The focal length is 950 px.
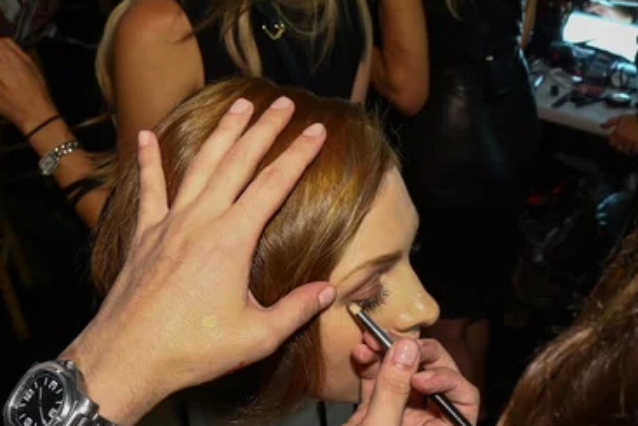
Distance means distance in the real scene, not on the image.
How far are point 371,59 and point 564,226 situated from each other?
1197 mm

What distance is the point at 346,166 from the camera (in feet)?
3.47

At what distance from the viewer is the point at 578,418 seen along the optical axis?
2.01ft

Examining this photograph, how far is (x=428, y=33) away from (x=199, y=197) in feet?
3.93

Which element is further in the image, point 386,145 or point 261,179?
point 386,145

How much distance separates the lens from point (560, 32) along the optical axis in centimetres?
315

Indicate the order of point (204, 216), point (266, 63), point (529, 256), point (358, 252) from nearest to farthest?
1. point (204, 216)
2. point (358, 252)
3. point (266, 63)
4. point (529, 256)

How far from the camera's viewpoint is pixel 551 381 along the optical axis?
26.1 inches

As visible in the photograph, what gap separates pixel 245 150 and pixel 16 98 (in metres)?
0.77

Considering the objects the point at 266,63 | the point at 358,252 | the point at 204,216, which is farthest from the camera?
the point at 266,63

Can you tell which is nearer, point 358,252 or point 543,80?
point 358,252

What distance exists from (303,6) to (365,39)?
17cm

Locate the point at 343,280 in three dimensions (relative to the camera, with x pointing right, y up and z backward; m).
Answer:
(0.03, -0.08, -1.05)

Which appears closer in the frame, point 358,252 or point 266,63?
point 358,252

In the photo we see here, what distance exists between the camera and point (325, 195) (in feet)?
3.38

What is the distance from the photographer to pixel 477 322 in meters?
2.23

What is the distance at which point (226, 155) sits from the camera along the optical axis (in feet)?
2.81

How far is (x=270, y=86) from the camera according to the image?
1.13 meters

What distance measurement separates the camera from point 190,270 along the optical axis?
0.79 meters

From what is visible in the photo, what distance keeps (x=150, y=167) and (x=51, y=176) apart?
2.19ft

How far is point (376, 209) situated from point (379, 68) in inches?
35.0

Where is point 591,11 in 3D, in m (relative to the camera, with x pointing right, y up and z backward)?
(0.85, 0.63, -3.08)

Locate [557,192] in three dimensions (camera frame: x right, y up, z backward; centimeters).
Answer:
(73, 6, -298)
